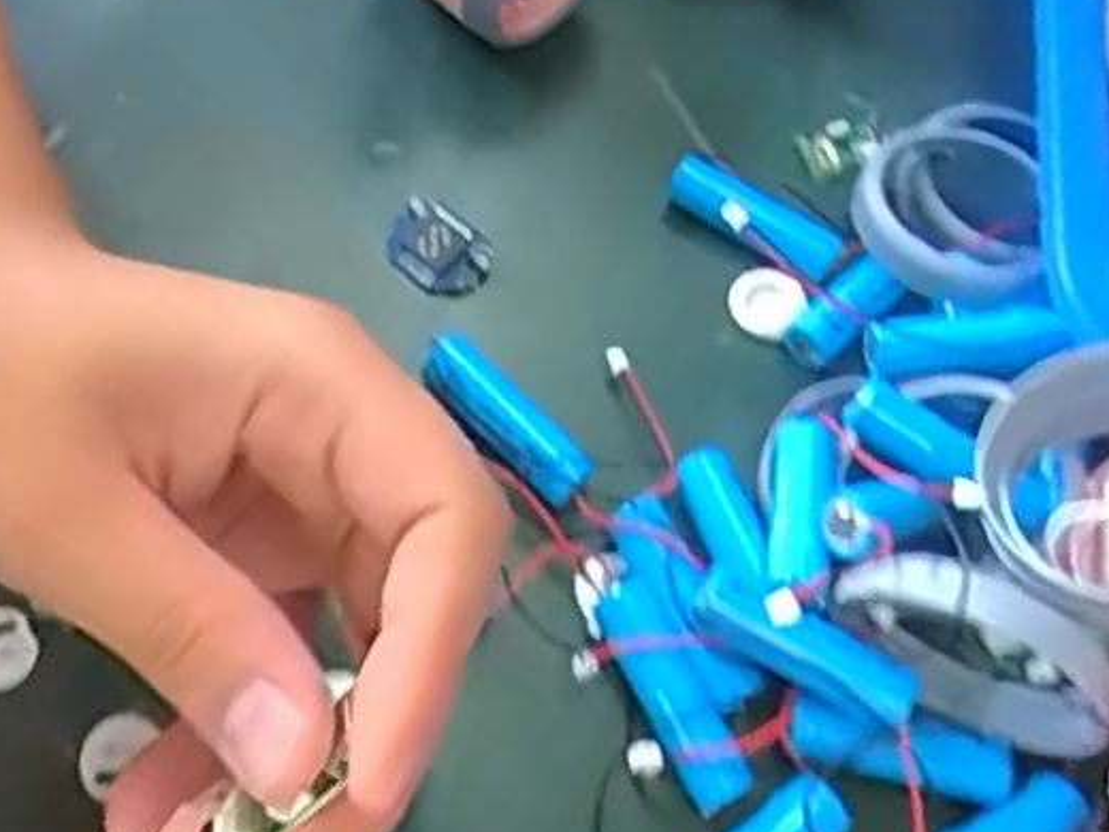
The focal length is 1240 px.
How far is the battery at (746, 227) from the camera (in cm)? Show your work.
Opposite edges: (672, 173), (840, 265)
Real size ≈ 5.2 cm
Size in the image = sqrt((840 - 672)^2 + (265 - 173)^2) = 192 px
Distance from the camera = focal length * real size / size in the image = 1240 * 5.2 / 192 = 33.6 cm
